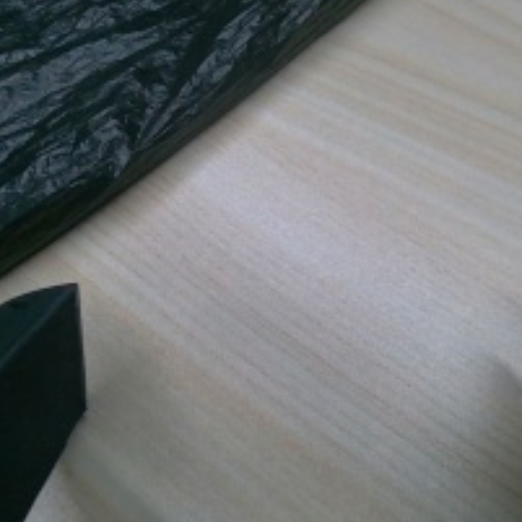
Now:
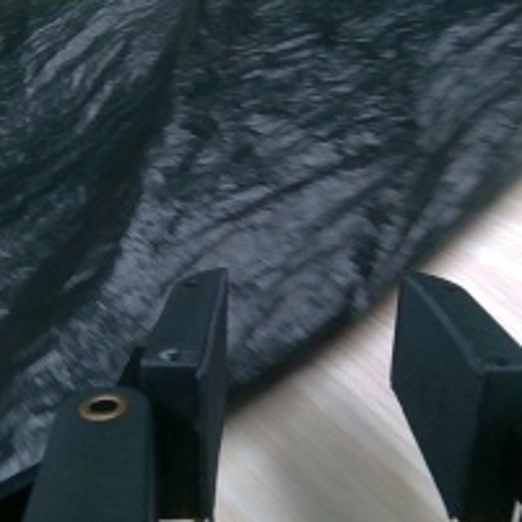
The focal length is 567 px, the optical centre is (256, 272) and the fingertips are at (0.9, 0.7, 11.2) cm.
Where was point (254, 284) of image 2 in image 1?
[2, 143]
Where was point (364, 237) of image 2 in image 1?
[133, 97]
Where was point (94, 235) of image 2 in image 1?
out of view
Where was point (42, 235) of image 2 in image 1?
out of view
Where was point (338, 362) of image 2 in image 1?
[102, 224]
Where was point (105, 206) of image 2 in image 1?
out of view
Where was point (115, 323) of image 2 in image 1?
out of view
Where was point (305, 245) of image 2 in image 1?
[66, 105]
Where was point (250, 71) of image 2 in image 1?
out of view
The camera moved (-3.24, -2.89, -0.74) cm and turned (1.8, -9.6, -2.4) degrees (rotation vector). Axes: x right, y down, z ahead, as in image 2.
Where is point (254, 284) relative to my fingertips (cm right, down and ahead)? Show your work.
In image 1: (2, 143)
Lens distortion: small
Corrected for the turn = (2, 143) rotated by (-1.8, 9.6, 2.4) degrees = (115, 160)
Disparity in x = 115 - 254 = -139 px
Pixels from centre = 115 - 256 = -141 px
Depth = (focal length * move right - pixels from centre * move ahead) / disparity = (567 * (-3.24) - (-141) * (-0.74)) / (-139) = (-1837.08 - 104.34) / (-139) = -1941.42 / (-139) = 14.0 cm
Right of the camera = (x - centre x) * depth / focal length = (254 - 256) * 14.0 / 567 = 0.0 cm
Down from the camera = (y - centre y) * depth / focal length = (284 - 272) * 14.0 / 567 = 0.3 cm
Offset = (right, down, depth) - fingertips = (0.0, 0.3, 14.0) - (0.9, 0.7, 11.2) = (-0.9, -0.4, 2.8) cm
Would the fingertips close on that exact spot? no
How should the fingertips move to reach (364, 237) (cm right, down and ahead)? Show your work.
In image 1: (133, 97)
Lens distortion: small
Corrected for the turn = (133, 97) rotated by (-1.8, 9.6, 2.4) degrees = (237, 117)
Disparity in x = 237 - 364 = -127 px
Pixels from centre = 237 - 256 = -19 px
Depth = (focal length * move right - pixels from centre * move ahead) / disparity = (567 * (-3.24) - (-19) * (-0.74)) / (-127) = (-1837.08 - 14.06) / (-127) = -1851.14 / (-127) = 14.6 cm
Right of the camera = (x - centre x) * depth / focal length = (364 - 256) * 14.6 / 567 = 2.8 cm
Down from the camera = (y - centre y) * depth / focal length = (237 - 272) * 14.6 / 567 = -0.9 cm
Offset = (right, down, depth) - fingertips = (2.8, -0.9, 14.6) - (0.9, 0.7, 11.2) = (1.9, -1.6, 3.4) cm
Would the fingertips close on that exact spot? no
